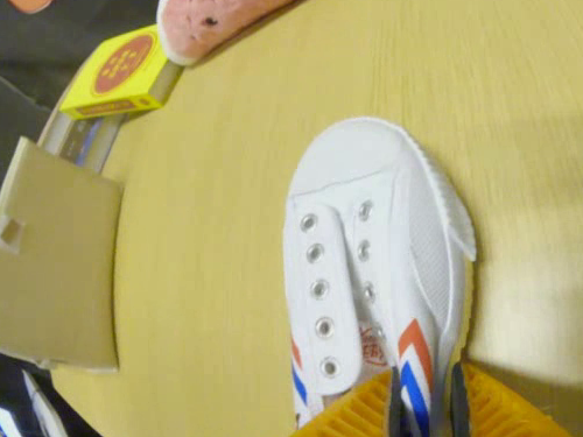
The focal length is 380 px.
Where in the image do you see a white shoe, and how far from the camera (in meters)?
(370, 244), 0.151 meters

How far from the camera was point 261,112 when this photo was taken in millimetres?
323

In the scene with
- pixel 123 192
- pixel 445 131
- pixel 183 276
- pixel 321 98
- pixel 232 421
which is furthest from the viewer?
pixel 123 192

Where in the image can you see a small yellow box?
(119, 73)

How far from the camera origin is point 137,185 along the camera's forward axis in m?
0.466

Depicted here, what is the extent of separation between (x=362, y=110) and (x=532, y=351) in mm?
198

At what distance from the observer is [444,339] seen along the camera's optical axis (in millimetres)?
124

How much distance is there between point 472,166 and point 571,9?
0.156 m

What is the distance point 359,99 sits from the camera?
0.813 feet

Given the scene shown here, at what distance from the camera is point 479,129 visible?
0.178m

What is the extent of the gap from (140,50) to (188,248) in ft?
1.450

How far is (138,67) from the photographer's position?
0.522 metres

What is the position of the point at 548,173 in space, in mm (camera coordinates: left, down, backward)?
(-118, -25, -144)

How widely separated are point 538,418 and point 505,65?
21.3 cm

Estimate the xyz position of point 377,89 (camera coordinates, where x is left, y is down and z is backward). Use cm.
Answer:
(-5.4, -10.2, -24.1)

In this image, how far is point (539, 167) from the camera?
0.487 feet

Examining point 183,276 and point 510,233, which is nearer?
point 510,233

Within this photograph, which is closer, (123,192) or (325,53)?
(325,53)

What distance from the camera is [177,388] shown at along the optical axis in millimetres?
279

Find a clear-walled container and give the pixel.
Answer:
[77,139]
